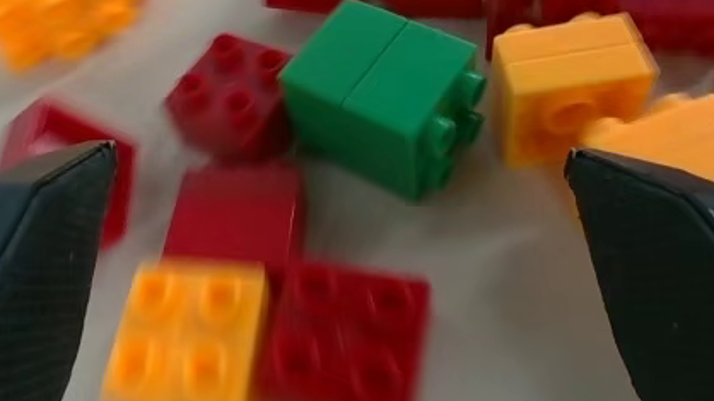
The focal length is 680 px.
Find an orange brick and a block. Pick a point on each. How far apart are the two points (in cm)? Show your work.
Orange brick: pixel (708, 137), depth ~ 13.1 cm
Block: pixel (224, 106), depth ~ 17.2 cm
Offset in the image plane ~ 9.9 cm
Depth offset = 17.2 - 13.1 = 4.1 cm
Distance = sqrt(offset in the image plane**2 + depth offset**2) = sqrt(9.9**2 + 4.1**2) = 10.7 cm
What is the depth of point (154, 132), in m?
0.20
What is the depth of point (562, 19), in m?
0.18
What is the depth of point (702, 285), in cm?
7.0
